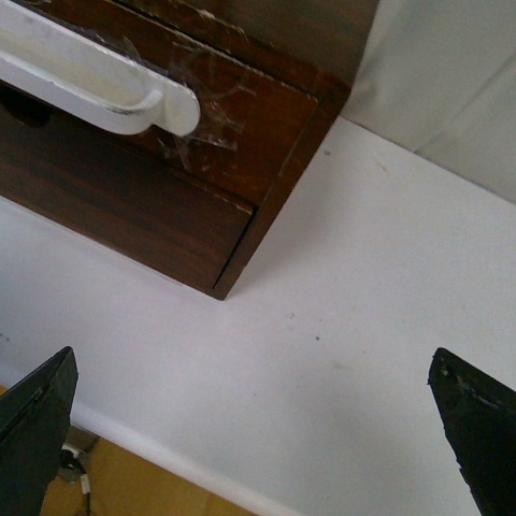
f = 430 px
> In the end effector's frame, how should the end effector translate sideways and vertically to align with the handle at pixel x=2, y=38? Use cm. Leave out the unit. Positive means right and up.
-11.8, 6.1
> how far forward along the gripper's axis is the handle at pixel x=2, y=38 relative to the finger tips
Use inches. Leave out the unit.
7.0
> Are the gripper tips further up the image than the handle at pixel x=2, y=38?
no
